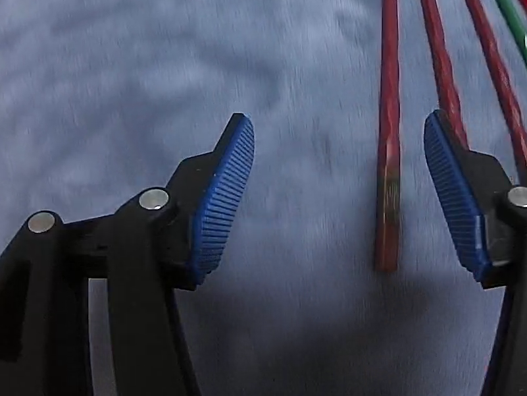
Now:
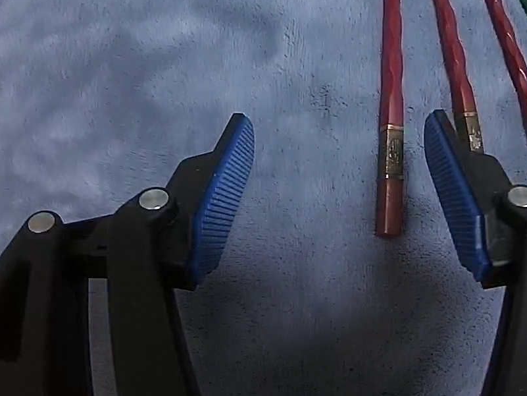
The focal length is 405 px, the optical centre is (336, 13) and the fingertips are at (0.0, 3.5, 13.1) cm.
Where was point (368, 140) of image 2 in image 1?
[366, 186]
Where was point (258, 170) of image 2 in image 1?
[262, 210]
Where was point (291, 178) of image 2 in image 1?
[294, 221]
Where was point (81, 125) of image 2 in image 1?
[95, 171]
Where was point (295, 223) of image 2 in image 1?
[298, 261]
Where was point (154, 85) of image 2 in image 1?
[164, 132]
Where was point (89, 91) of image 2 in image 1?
[101, 138]
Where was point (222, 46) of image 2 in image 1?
[227, 94]
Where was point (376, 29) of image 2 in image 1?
[374, 77]
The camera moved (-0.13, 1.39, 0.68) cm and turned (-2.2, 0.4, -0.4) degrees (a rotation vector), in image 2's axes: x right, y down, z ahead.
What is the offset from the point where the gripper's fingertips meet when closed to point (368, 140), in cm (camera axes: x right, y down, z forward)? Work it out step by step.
Match in image 1: (366, 186)
Lens distortion: too large to triangulate
Estimated depth ≈ 13.9 cm
Right of the camera = (x - centre x) · depth / focal length = (368 - 336) · 13.9 / 405 = 1.1 cm
Down from the camera = (y - centre y) · depth / focal length = (140 - 13) · 13.9 / 405 = 4.4 cm
Offset = (right, down, depth) - fingertips = (1.1, 4.4, 13.9) - (0.0, 3.5, 13.1) = (1.1, 0.9, 0.8) cm
If I closed now, would that point be between the fingertips? maybe
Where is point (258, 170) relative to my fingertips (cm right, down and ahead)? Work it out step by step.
Match in image 1: (262, 210)
Lens distortion: too large to triangulate
Estimated depth ≈ 12.6 cm
Right of the camera ≈ -2.6 cm
Down from the camera ≈ 5.2 cm
Offset = (right, down, depth) - fingertips = (-2.6, 5.2, 12.6) - (0.0, 3.5, 13.1) = (-2.6, 1.7, -0.5) cm
If I closed now, would that point be between the fingertips? maybe
